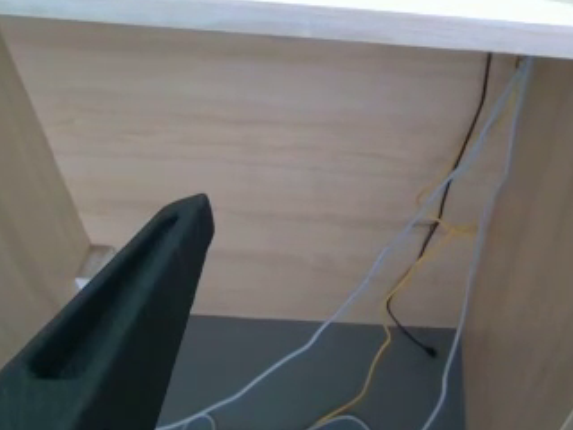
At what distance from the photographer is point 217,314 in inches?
54.55

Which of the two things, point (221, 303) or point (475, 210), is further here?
point (221, 303)

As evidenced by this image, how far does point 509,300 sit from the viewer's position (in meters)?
0.883

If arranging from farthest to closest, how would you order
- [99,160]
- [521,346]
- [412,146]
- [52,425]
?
[99,160]
[412,146]
[521,346]
[52,425]

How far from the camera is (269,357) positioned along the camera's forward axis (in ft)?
4.267

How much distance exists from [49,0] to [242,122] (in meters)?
0.714

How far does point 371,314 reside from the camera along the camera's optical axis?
1.304 meters

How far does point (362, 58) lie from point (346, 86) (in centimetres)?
5.5

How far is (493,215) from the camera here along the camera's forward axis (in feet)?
3.379

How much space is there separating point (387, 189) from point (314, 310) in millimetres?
388

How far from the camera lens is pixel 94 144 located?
3.609ft

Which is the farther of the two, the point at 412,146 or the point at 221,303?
the point at 221,303

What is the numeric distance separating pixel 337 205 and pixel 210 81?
0.306 metres

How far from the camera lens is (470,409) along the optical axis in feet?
3.681

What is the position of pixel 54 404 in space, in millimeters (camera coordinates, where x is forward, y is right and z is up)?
(84, -29, -24)

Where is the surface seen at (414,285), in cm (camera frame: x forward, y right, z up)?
(121.4, 26.1, -14.4)

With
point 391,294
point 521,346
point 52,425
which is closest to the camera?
point 52,425

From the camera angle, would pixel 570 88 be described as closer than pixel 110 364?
No

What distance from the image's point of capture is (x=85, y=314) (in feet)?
0.333

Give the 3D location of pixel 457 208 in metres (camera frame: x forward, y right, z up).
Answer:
(1.048, 0.303, 0.011)

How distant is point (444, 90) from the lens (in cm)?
90.3

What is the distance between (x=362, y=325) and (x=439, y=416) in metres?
0.259

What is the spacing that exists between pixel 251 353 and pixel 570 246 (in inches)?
32.24
